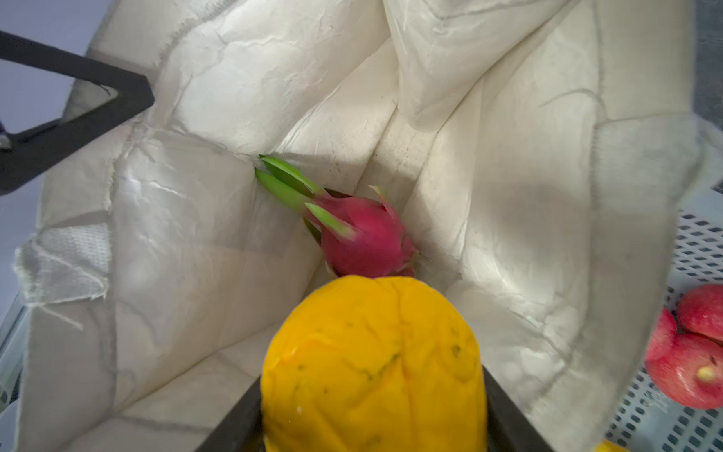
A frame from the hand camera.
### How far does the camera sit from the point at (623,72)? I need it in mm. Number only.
113

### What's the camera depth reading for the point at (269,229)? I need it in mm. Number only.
298

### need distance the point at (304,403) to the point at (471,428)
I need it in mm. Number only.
40

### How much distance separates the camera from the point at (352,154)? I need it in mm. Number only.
335

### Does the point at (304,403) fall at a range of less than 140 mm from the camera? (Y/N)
Y

